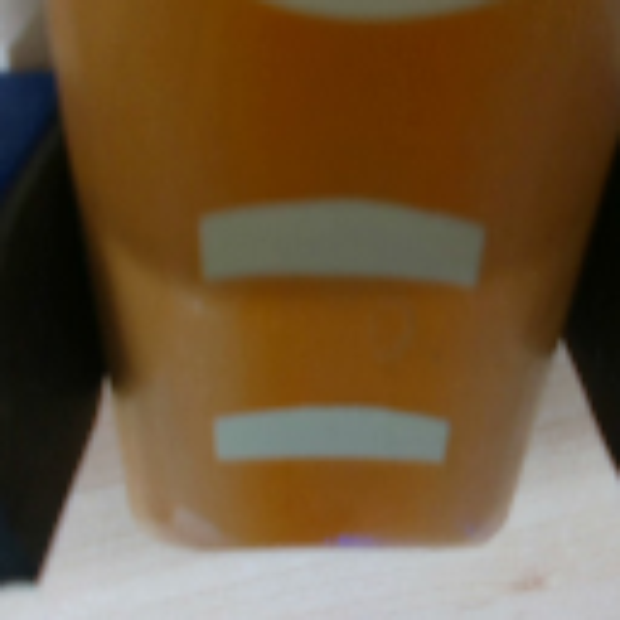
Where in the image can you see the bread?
[326, 341]

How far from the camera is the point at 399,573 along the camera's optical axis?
0.114 metres

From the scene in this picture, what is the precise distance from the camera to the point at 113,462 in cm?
9.9

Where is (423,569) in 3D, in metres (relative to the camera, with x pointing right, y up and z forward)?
(0.021, -0.037, 0.113)

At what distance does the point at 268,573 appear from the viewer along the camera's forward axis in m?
0.112

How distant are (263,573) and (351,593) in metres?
0.017

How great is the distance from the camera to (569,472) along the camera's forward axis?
103 mm

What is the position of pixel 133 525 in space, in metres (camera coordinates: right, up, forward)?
(-0.031, -0.028, 0.105)

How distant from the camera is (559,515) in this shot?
0.353ft

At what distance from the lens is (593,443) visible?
10.1cm

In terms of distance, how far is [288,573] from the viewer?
0.368 feet

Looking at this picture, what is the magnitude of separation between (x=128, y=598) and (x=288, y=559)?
1.21 inches

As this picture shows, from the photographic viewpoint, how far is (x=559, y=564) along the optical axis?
4.47 inches
